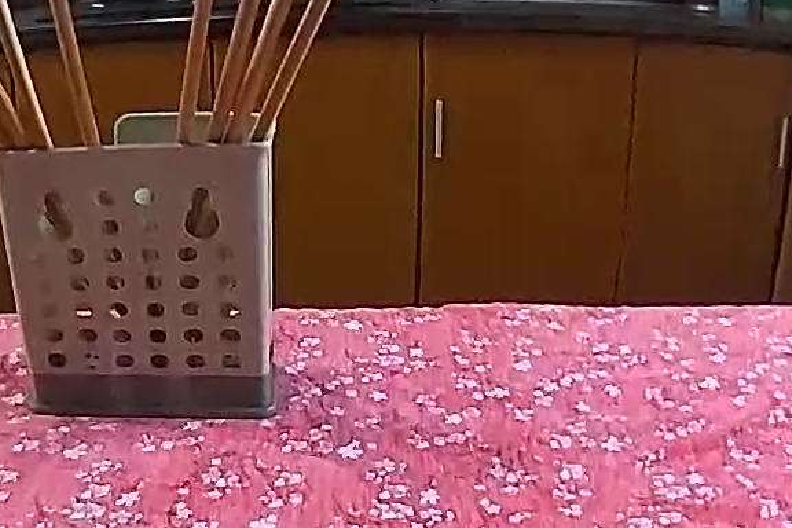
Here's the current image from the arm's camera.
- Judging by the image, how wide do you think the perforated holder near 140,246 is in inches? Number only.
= 5.1
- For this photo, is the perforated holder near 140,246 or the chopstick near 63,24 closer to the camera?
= chopstick
